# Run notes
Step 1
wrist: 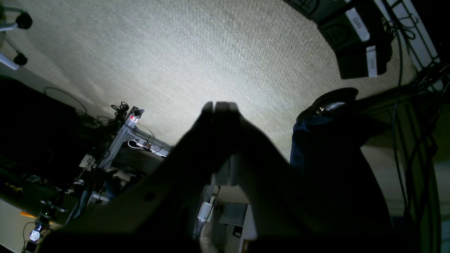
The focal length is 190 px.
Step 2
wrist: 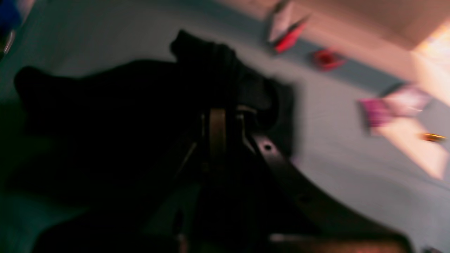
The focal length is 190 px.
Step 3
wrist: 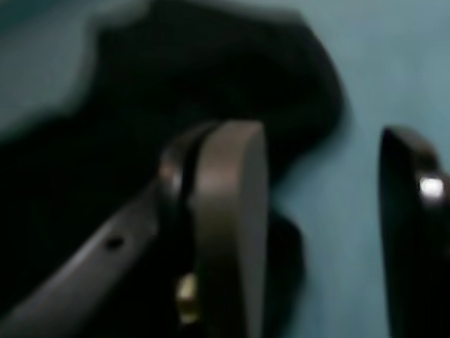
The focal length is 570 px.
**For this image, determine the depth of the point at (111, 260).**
3.2 in

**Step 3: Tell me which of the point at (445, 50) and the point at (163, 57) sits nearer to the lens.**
The point at (445, 50)

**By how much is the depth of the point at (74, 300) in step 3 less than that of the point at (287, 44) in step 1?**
19.0 in

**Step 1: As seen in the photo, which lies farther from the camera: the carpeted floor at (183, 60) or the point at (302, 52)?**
The carpeted floor at (183, 60)

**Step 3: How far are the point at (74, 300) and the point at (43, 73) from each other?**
18.3 in

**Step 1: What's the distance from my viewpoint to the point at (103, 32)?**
27.1 in

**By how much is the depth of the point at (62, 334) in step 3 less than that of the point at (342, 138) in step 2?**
10.4 in

